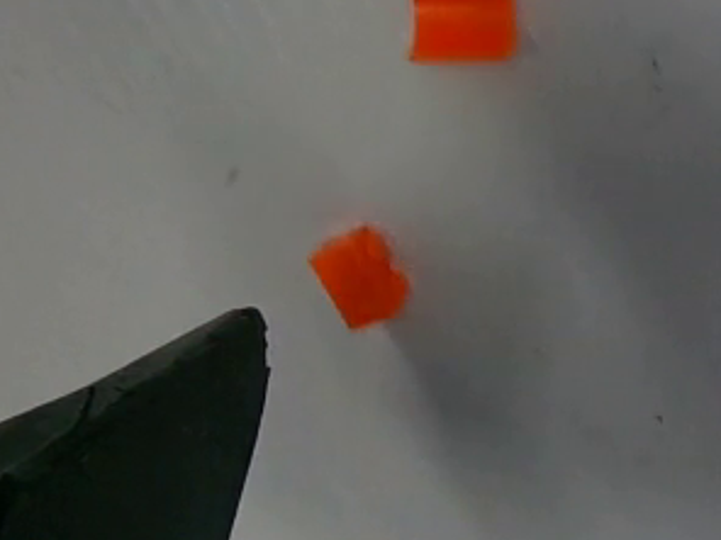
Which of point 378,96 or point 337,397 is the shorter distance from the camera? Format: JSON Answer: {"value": "point 378,96"}
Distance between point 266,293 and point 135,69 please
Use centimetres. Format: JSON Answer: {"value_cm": 4.7}
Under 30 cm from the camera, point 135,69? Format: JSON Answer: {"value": true}
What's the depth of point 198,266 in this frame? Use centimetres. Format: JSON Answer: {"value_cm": 19.0}
